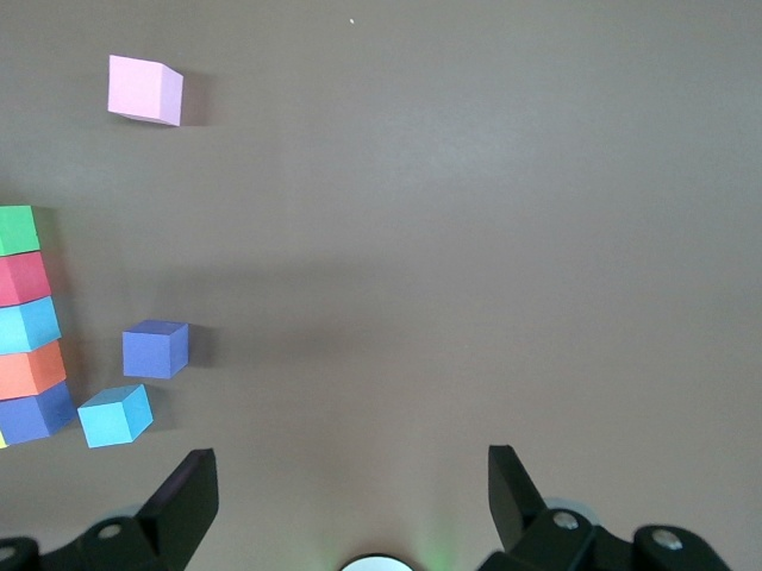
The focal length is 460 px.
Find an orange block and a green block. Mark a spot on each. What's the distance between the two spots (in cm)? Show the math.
Orange block: at (30, 374), depth: about 59.3 cm
Green block: at (19, 238), depth: about 58.8 cm
Difference across the image: about 17.6 cm
Depth difference = 59.3 - 58.8 = 0.5 cm
Distance = sqrt(difference across the image^2 + depth difference^2) = sqrt(17.6^2 + 0.5^2) = 17.6 cm
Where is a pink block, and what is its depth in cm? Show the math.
Location: (144, 88)
Opposite edges: (140, 119), (149, 61)
Apparent span = sqrt((149 - 140)^2 + (119 - 61)^2) = 59 px
True span: about 6.5 cm
Distance = focal length * true span / apparent span = 460 * 6.5 / 59 = 50.7 cm
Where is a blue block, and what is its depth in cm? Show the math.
Location: (155, 347)
Opposite edges: (155, 320), (155, 377)
Apparent span = 377 - 320 = 57 px
True span: about 7.9 cm
Distance = focal length * true span / apparent span = 460 * 7.9 / 57 = 63.8 cm
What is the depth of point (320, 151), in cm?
60.1
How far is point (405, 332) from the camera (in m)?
0.650
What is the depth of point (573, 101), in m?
0.592
